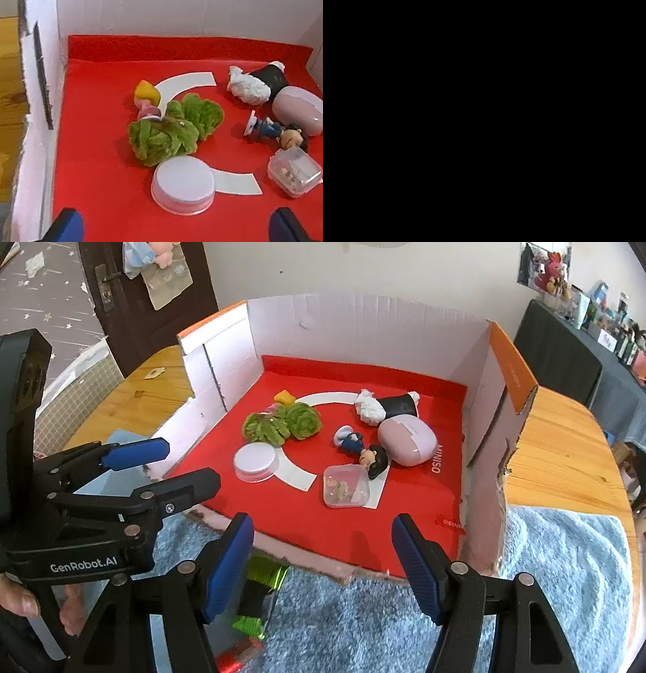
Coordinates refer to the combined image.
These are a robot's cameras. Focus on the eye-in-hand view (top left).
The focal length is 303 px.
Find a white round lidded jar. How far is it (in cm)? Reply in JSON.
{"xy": [184, 186], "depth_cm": 17.6}
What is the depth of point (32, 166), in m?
0.15
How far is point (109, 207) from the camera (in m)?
0.17
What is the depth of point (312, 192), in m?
0.20
